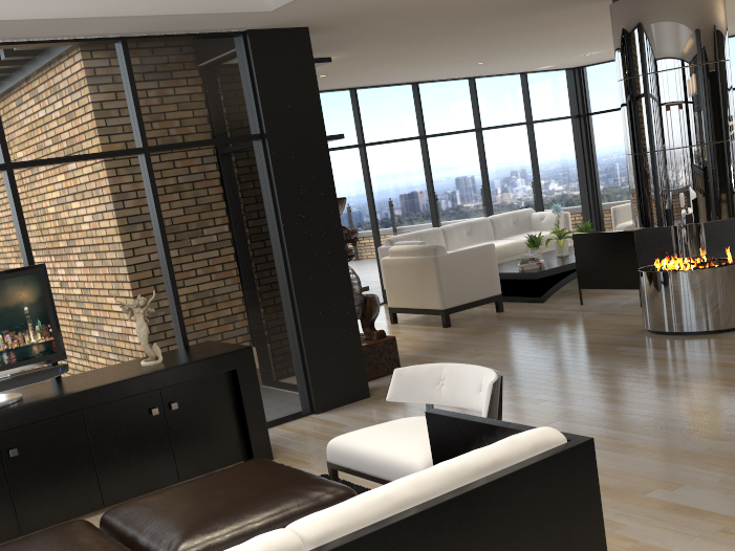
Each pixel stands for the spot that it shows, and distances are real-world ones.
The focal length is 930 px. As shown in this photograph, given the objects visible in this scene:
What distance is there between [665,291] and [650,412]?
2161 millimetres

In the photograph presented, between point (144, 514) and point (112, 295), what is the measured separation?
102 inches

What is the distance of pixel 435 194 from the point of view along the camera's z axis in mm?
12537

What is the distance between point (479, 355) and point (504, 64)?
17.0 feet

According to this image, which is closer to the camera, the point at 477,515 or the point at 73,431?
the point at 477,515

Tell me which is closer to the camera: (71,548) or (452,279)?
(71,548)

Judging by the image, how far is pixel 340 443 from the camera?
14.4ft

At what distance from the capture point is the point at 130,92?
6089mm

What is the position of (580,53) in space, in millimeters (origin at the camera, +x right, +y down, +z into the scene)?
(2717, -2815, 11946)

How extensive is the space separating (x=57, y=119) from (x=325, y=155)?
1.86 meters

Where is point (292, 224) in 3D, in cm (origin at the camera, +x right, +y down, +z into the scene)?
(-53, -36, 666)

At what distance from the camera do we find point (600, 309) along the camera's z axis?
29.9ft

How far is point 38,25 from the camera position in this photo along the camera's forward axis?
5.35 metres

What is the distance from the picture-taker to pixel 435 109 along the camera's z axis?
1254 centimetres

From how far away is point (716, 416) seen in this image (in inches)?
204

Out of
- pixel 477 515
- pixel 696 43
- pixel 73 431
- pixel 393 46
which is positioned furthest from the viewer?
pixel 393 46

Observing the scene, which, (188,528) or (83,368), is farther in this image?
(83,368)

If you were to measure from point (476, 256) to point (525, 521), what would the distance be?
23.4ft

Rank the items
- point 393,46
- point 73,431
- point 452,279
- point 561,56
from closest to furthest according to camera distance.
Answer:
1. point 73,431
2. point 393,46
3. point 452,279
4. point 561,56

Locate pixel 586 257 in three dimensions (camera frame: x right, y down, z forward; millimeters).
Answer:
(2224, -185, 9346)

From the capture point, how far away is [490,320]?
9.54 m

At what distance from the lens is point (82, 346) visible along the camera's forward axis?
593 centimetres

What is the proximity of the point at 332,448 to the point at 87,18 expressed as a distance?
280 centimetres
